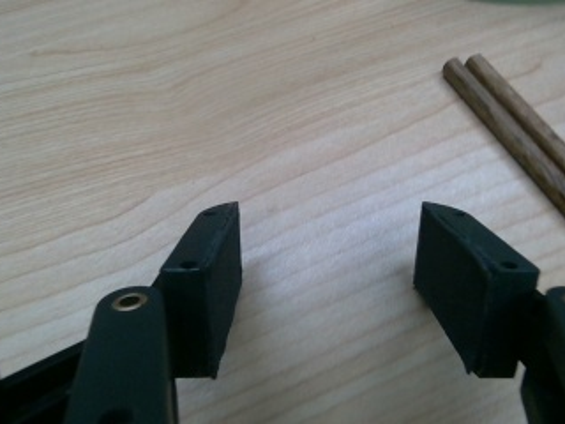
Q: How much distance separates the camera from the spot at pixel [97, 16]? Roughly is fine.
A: 7 inches
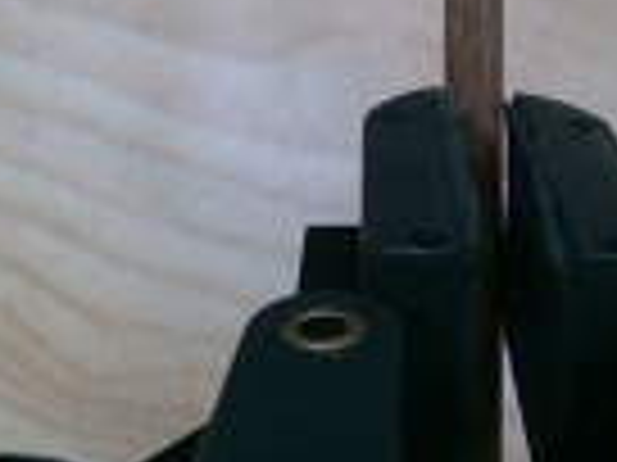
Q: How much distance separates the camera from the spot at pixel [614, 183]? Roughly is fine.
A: 3 inches
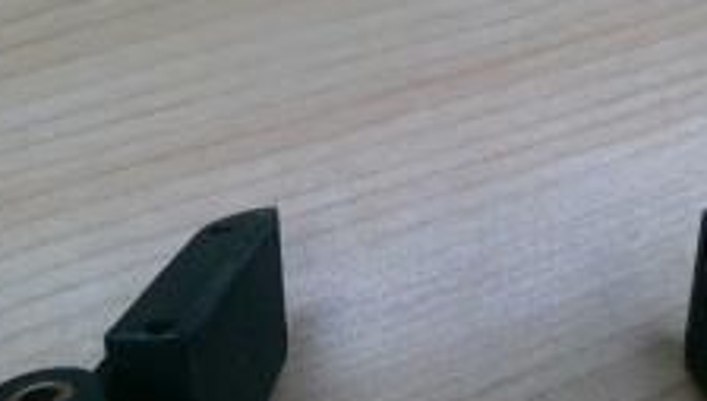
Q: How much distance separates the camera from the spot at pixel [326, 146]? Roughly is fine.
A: 5 inches
